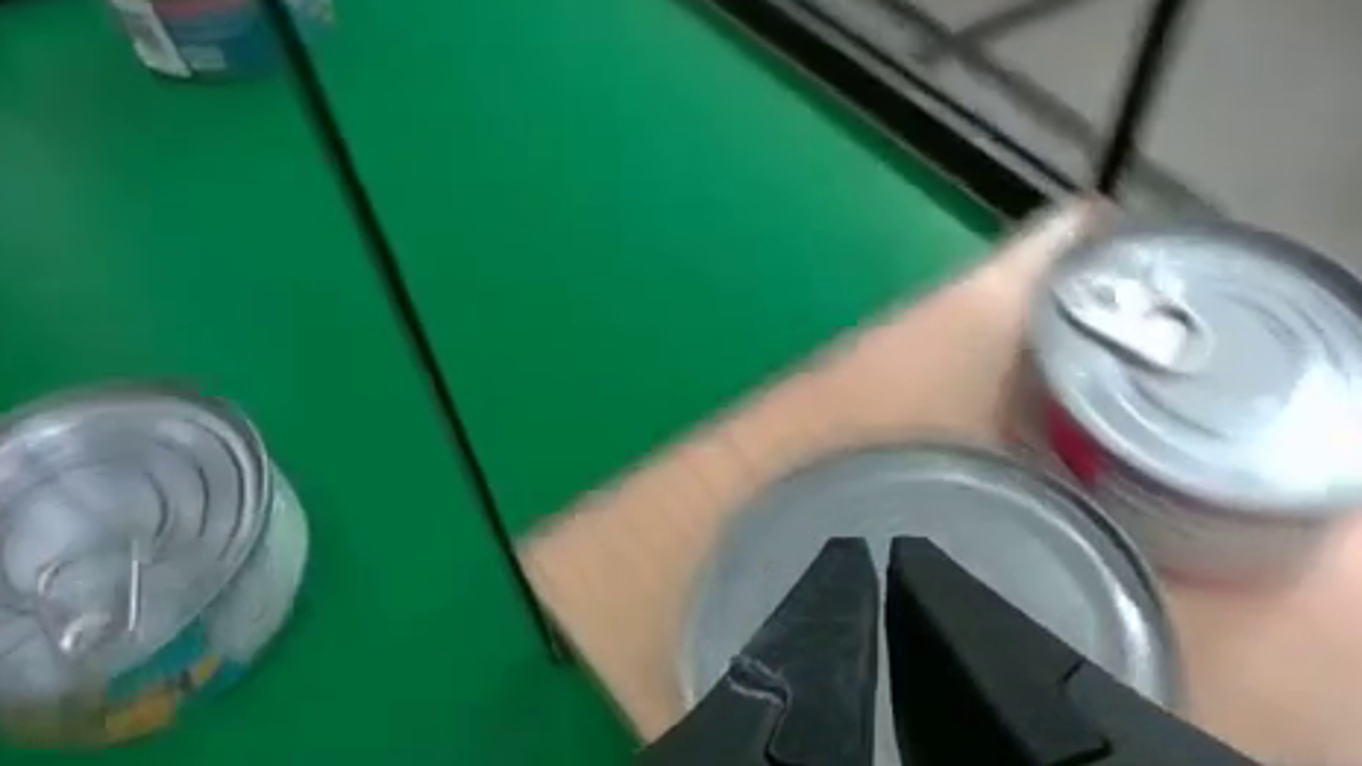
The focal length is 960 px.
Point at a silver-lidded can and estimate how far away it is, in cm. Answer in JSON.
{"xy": [1225, 403], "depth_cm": 19.7}
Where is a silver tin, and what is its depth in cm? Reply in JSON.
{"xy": [1017, 523], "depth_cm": 17.3}
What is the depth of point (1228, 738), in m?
0.19
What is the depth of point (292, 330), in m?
0.30
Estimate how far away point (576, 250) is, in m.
0.33
